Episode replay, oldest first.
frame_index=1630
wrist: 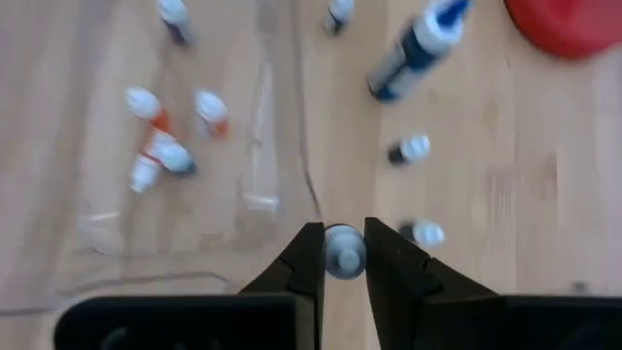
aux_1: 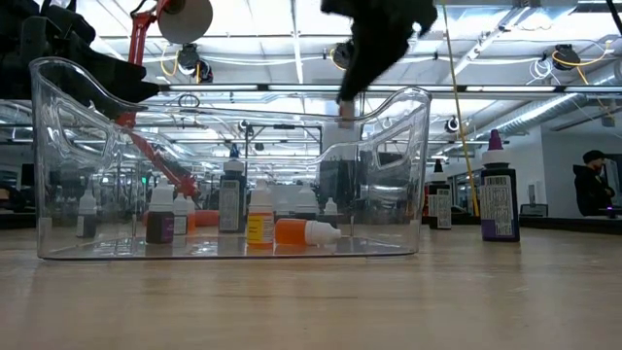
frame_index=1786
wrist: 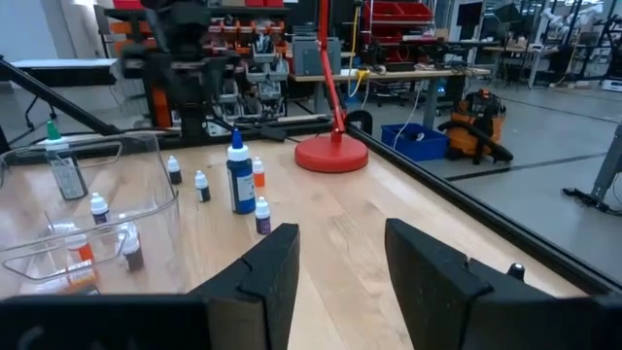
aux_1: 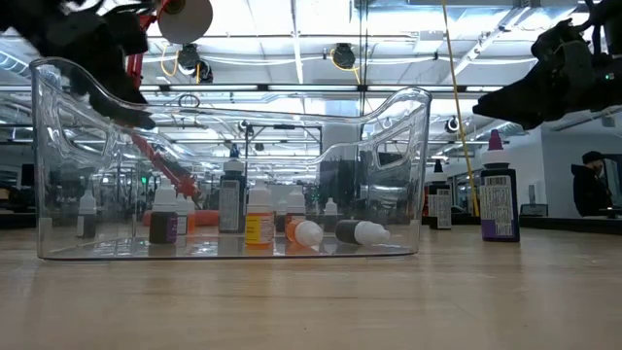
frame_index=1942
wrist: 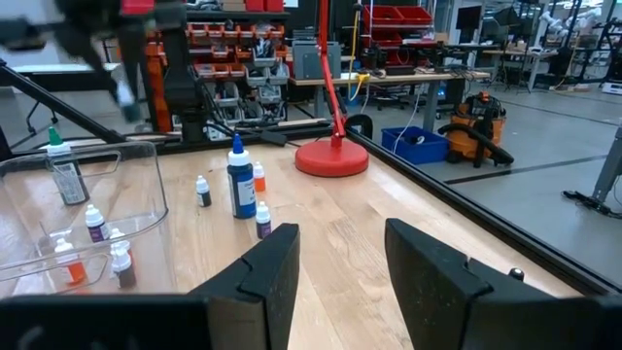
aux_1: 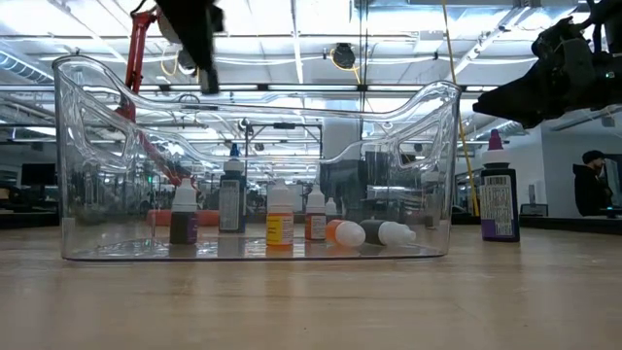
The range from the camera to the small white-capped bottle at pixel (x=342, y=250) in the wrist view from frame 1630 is 96 mm.
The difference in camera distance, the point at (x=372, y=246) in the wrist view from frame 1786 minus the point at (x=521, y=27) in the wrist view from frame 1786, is -4154 mm.
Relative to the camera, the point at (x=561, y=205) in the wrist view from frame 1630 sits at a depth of 308 mm.
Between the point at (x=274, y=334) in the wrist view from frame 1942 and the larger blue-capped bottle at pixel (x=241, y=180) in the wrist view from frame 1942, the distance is 377 mm.
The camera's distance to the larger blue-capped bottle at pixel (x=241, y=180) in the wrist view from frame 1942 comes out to 431 mm.
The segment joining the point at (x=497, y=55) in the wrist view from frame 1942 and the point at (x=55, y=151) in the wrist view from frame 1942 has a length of 5872 mm.
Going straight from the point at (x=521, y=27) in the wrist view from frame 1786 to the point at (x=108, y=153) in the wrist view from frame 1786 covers 5648 mm.
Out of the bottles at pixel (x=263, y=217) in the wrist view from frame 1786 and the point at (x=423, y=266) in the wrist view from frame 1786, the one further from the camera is the bottles at pixel (x=263, y=217) in the wrist view from frame 1786.
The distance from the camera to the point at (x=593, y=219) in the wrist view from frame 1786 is 2062 mm.
